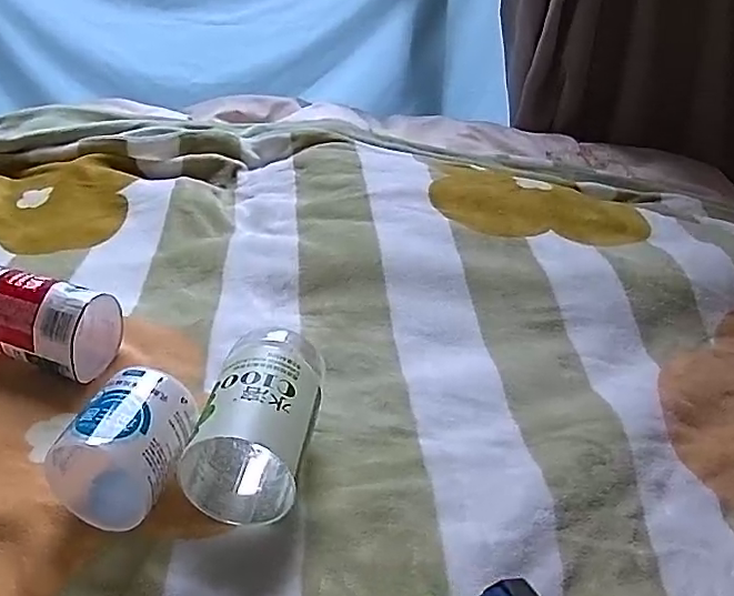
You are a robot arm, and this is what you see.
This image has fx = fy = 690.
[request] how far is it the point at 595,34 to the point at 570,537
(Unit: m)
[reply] about 0.996 meters
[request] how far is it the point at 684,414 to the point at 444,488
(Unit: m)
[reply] about 0.217 meters
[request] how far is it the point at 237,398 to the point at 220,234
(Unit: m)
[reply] about 0.349 meters
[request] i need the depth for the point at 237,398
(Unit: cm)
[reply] about 34.8 centimeters
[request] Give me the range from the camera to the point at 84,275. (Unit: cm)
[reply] about 58.2 centimeters
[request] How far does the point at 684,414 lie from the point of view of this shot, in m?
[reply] about 0.472 meters
